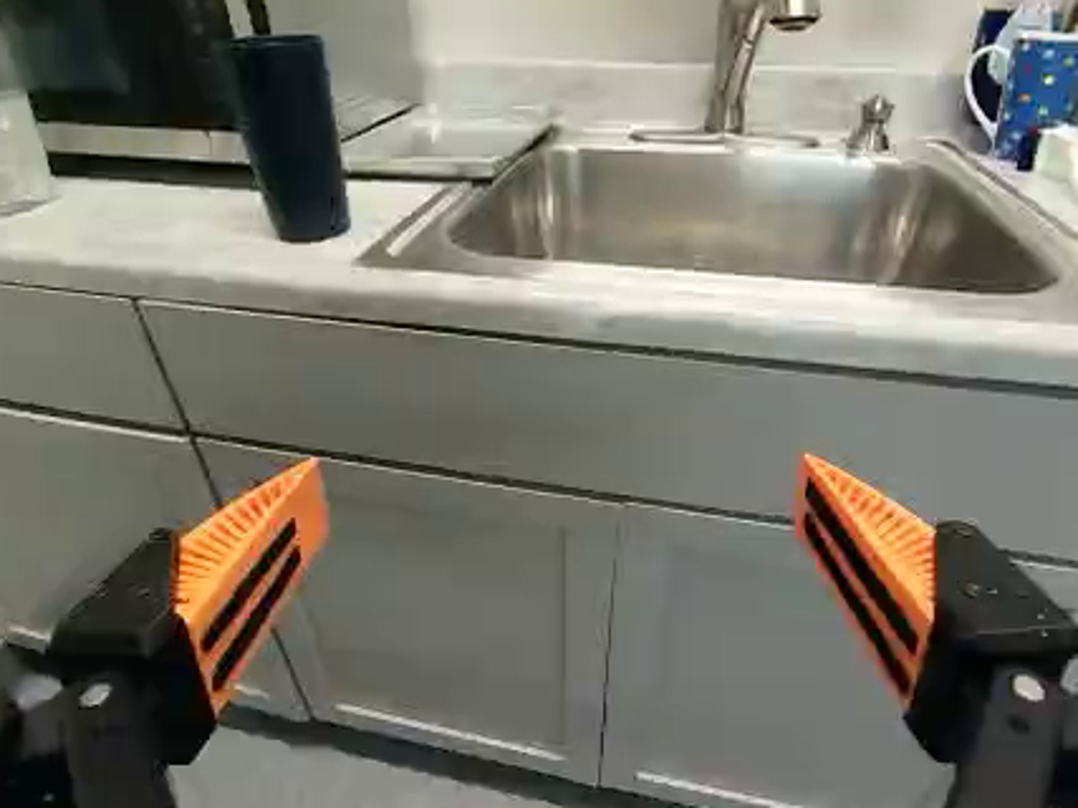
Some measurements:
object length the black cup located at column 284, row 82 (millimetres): 168
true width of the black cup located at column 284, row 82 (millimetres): 77
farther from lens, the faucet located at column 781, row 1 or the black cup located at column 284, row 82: faucet
